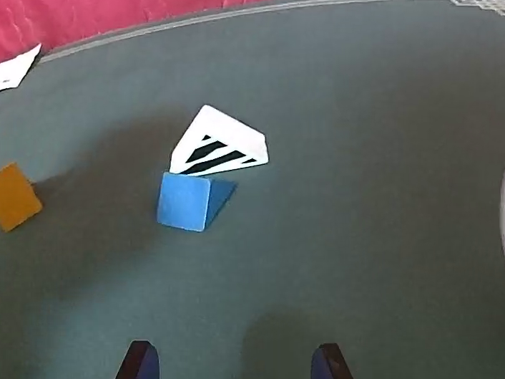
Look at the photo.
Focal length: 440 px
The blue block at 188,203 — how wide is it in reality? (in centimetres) 3.3
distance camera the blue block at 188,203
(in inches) 8.7
